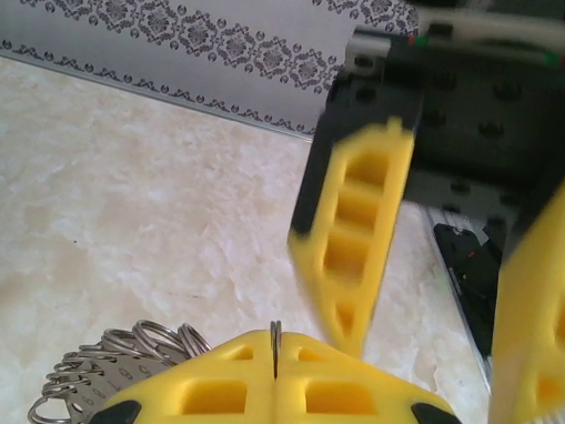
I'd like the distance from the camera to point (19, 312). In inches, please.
13.9 in
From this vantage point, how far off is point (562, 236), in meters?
0.101 m
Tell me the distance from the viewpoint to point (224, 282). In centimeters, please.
44.7 cm
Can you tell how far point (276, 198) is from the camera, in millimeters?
564 mm
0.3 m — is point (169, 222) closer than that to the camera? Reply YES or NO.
NO
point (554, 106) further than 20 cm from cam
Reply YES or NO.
NO
